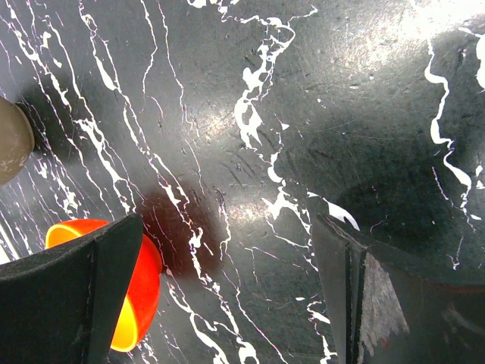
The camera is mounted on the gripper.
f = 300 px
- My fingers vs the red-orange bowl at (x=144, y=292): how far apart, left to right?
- Left: 6.3cm.
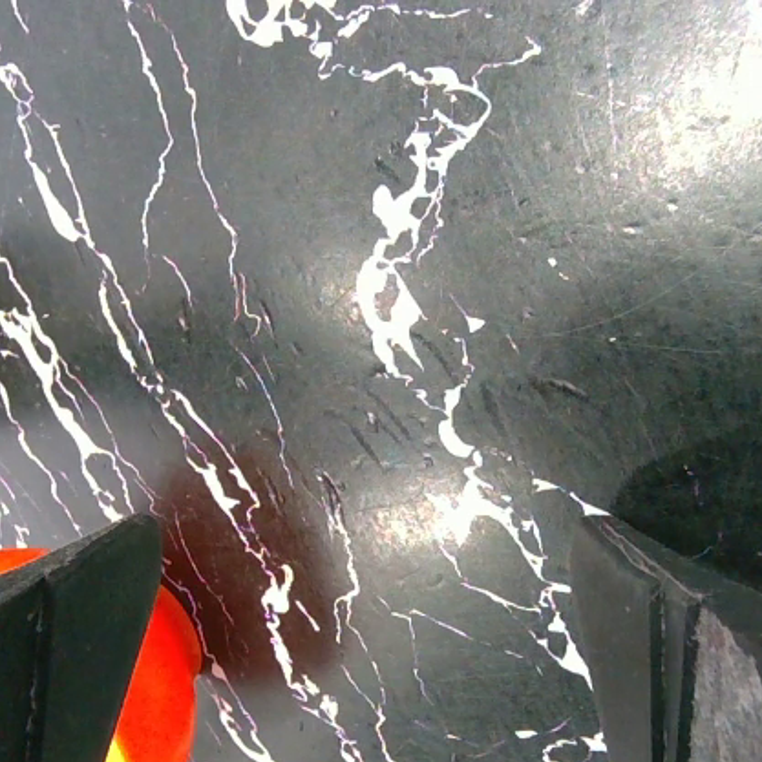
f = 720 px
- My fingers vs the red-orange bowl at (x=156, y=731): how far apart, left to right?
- Left: 6.6cm.
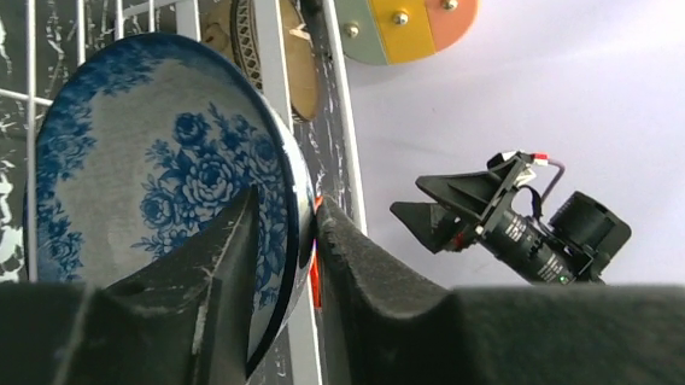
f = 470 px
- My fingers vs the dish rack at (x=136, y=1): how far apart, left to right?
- Left: 10.6cm.
